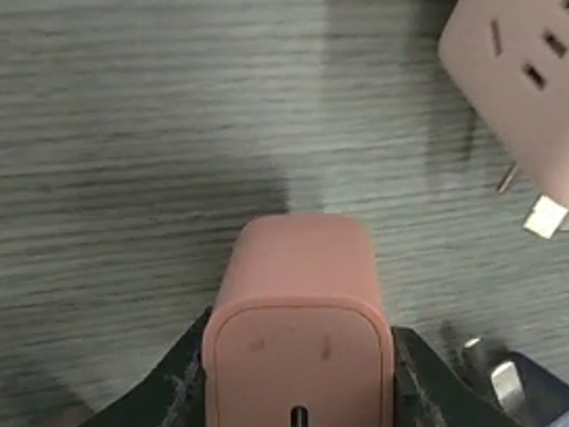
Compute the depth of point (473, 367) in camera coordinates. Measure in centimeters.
19.0 centimeters.

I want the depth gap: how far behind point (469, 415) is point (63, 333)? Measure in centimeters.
6.1 centimeters.

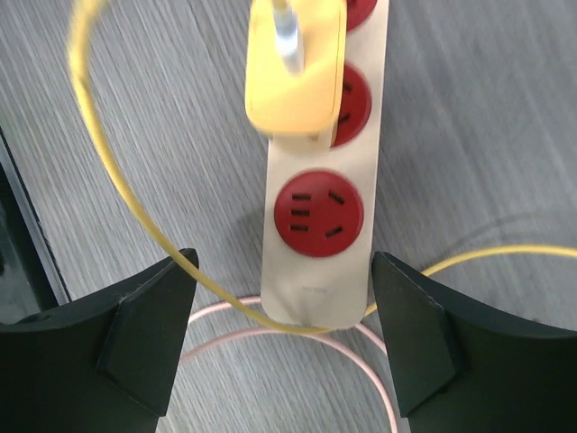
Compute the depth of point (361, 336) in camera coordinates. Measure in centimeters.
17.7 centimeters.

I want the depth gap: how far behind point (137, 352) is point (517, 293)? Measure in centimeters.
7.1 centimeters.

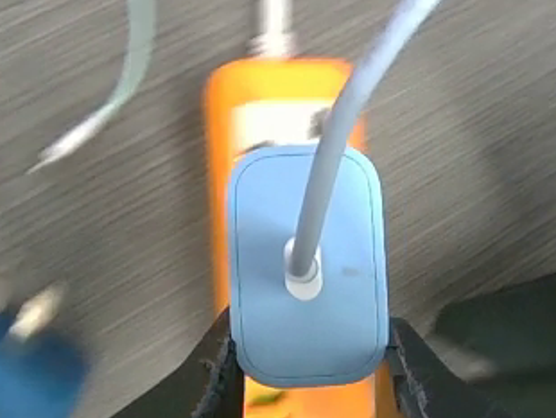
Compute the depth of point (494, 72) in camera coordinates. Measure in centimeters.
28.0 centimeters.

